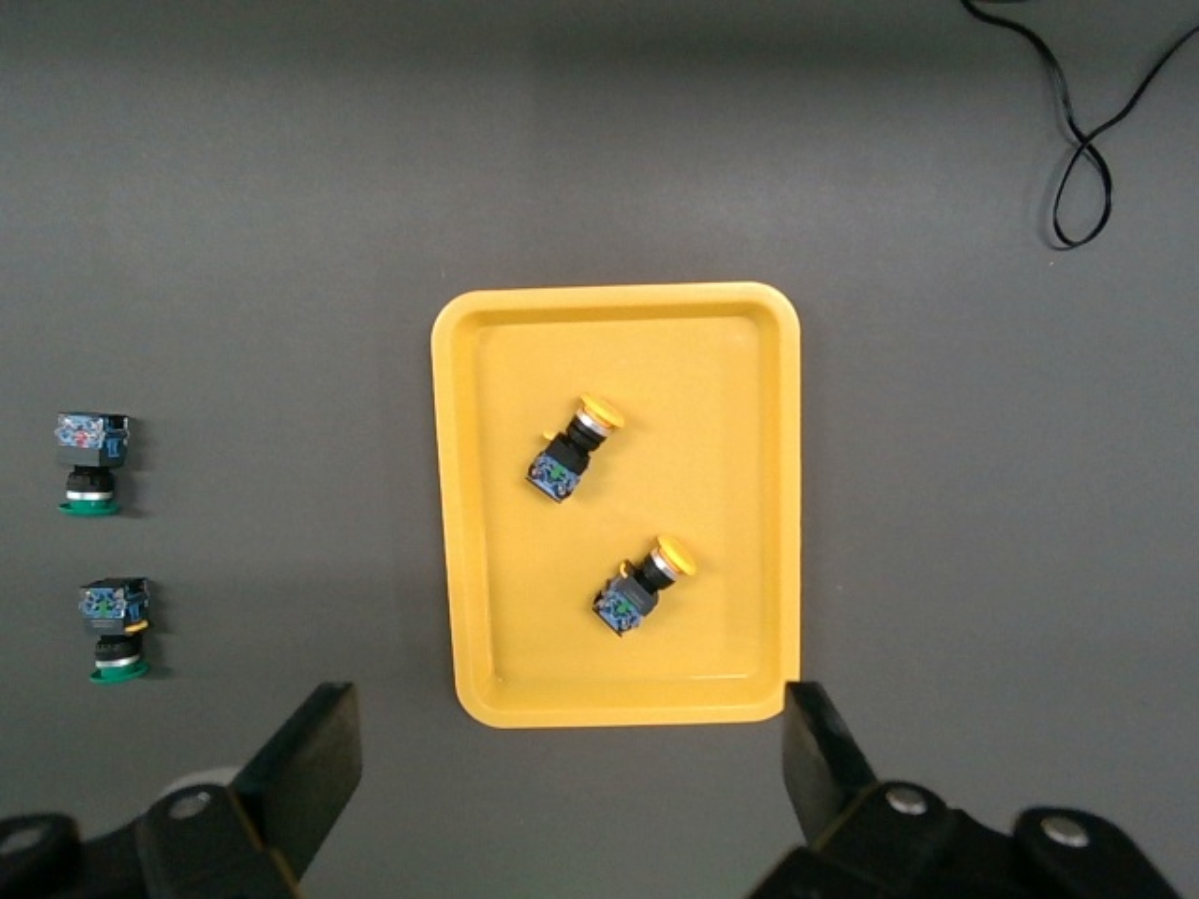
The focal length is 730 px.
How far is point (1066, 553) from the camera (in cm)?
56.5
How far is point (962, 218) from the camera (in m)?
0.53
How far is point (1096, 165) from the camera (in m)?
0.53
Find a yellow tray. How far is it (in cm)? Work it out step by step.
Position in the image: (697, 360)
Endpoints: (614, 286), (627, 724)
Size in the image = √((627 − 614)² + (724 − 286)²) = 438 px
True size ≈ 33.3 cm
Distance = focal length × true size ÷ size in the image = 730 × 33.3 ÷ 438 = 55.5 cm
